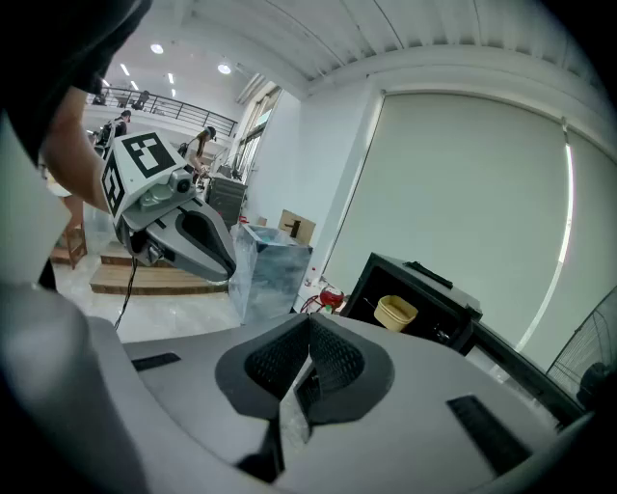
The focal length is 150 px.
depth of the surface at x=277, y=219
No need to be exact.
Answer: 1.9 m
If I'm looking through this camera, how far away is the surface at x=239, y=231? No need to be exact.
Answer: 1.3 m
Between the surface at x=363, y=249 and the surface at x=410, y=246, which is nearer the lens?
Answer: the surface at x=410, y=246
